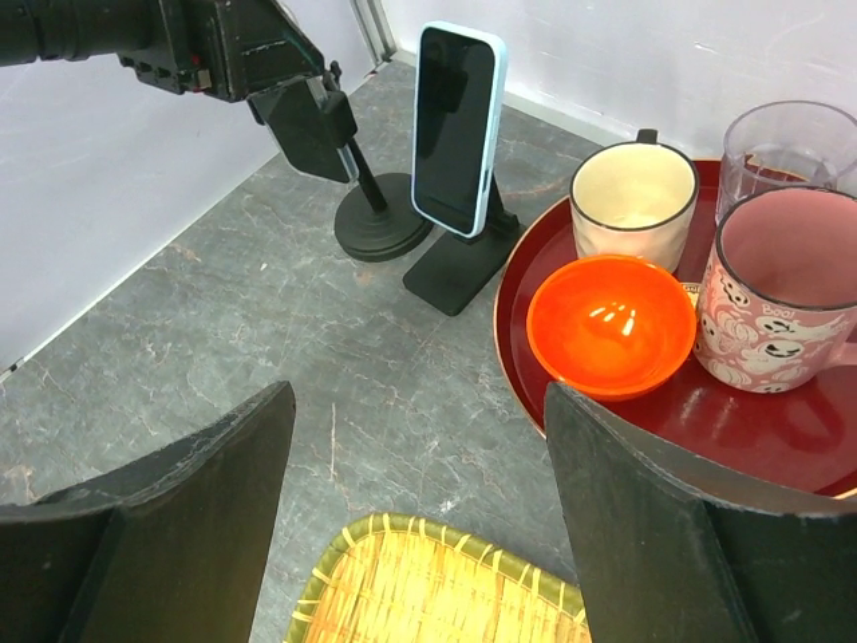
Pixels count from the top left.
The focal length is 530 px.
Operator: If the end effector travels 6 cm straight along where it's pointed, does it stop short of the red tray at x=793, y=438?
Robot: Yes
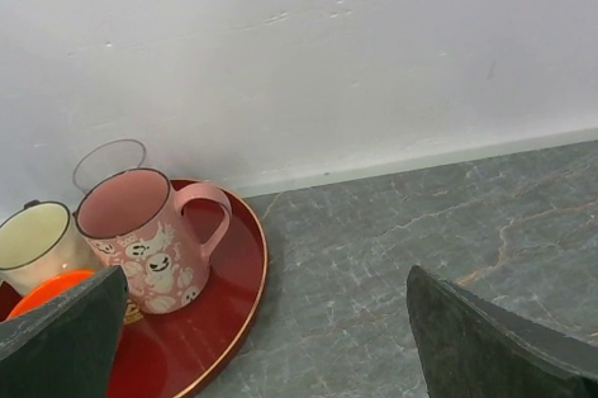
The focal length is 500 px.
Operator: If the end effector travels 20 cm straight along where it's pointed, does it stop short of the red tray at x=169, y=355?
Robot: No
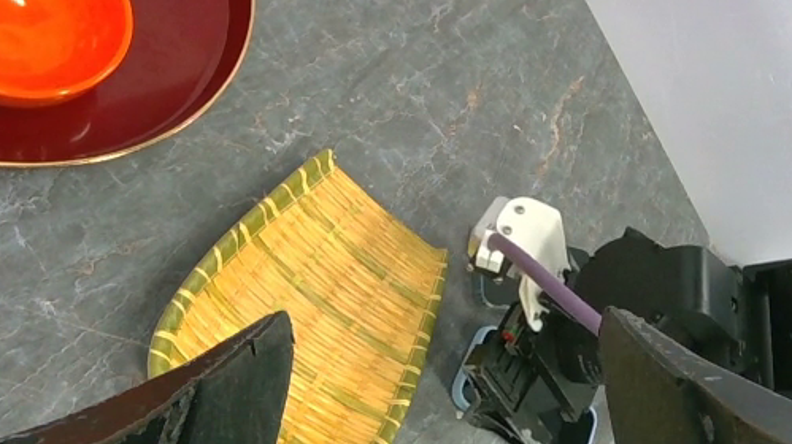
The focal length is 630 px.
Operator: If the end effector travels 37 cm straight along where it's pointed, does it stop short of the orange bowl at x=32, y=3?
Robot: No
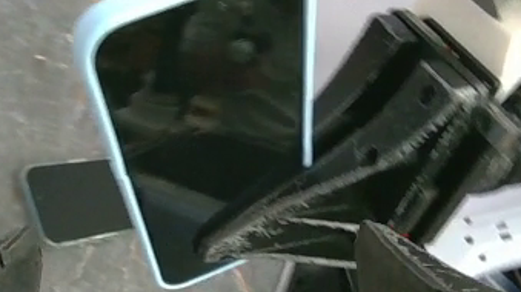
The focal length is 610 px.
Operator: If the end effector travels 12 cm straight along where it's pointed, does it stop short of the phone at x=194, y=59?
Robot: No
